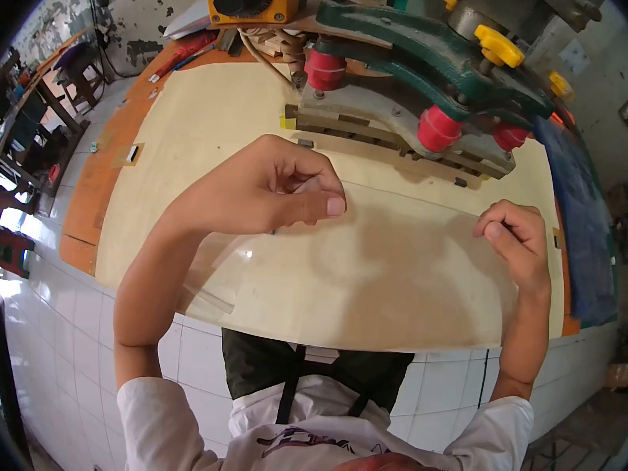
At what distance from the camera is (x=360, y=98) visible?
21.3 cm

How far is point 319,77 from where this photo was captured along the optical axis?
190 mm

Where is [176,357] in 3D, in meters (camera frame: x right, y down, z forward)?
(-0.733, 0.630, 1.010)

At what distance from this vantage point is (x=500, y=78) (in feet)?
0.415

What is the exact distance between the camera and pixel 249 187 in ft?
0.500

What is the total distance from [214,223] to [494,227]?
22.8 cm

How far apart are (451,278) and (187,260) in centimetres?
33.4

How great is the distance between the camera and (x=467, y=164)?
238mm

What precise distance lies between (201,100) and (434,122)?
39.1cm

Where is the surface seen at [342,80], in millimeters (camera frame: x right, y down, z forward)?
(26, -157, 210)

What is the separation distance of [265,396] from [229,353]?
0.137 m

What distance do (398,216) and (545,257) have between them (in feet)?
0.675

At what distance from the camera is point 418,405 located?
0.989 meters

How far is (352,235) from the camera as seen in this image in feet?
1.013

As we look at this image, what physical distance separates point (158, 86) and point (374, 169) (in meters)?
0.508

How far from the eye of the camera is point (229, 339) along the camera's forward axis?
516mm

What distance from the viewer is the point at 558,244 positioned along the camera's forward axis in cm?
33.3

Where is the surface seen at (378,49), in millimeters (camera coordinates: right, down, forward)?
(49, -152, 150)
